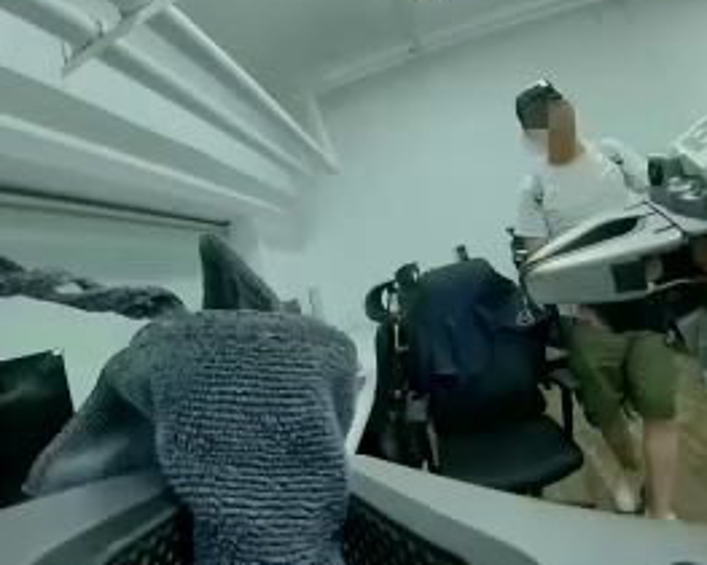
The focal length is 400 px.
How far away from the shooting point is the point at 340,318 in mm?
3205

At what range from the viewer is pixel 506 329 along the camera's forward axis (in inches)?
68.19

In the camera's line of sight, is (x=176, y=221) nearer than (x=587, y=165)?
No

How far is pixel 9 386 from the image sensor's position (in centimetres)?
55.7

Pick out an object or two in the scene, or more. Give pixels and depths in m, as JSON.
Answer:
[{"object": "cloth", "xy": [259, 488], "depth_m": 0.066}]

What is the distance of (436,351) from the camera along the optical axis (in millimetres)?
1757

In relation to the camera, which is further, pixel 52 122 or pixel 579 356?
pixel 579 356

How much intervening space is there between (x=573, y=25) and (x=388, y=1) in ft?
5.024

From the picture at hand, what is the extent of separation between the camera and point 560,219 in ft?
4.874

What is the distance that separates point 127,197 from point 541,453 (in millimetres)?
1867

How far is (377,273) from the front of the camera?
10.322ft

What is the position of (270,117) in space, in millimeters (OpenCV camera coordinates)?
(-358, -751, 1716)

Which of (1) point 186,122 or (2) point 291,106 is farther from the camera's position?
(2) point 291,106

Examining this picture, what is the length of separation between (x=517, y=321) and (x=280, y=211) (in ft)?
6.596

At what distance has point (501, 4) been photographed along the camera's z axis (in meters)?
2.876

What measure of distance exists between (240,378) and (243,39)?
10.313 ft

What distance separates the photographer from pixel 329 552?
69 mm

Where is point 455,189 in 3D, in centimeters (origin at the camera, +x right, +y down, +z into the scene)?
(77.3, -68.1, 301.8)
